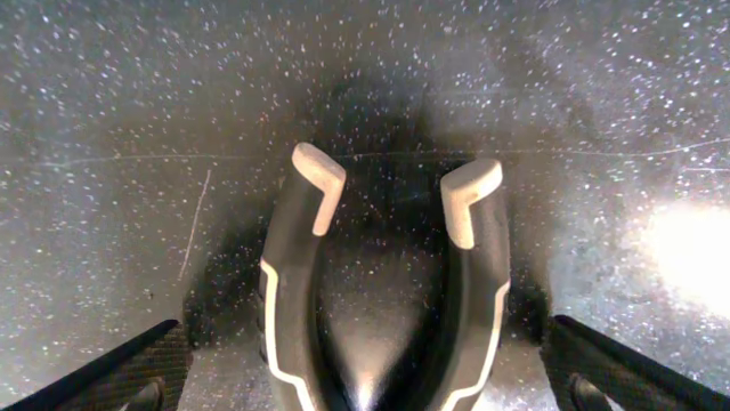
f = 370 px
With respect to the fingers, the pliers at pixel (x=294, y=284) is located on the left.
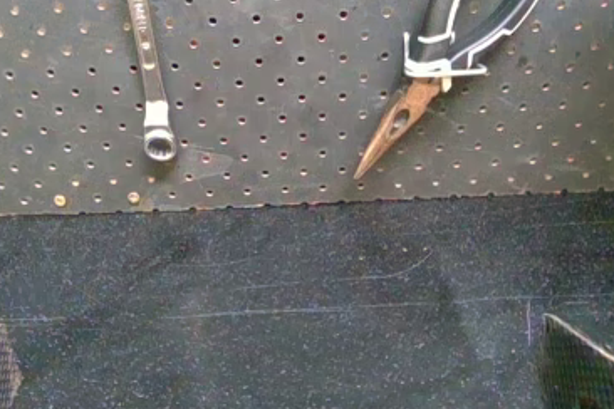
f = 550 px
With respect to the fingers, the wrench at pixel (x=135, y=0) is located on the left.
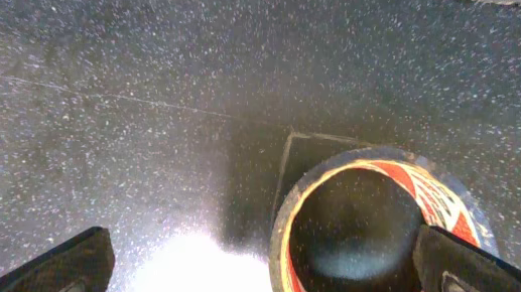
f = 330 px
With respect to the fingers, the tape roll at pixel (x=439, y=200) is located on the right.
